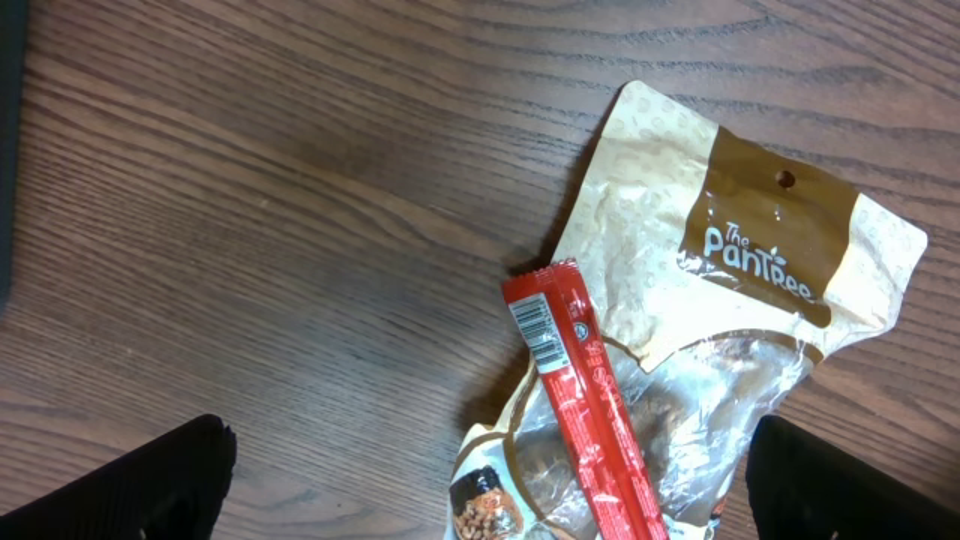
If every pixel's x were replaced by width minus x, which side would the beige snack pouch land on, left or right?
left

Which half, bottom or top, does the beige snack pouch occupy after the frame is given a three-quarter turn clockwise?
top

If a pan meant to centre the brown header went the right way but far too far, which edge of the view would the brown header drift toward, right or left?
left

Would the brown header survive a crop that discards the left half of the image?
yes

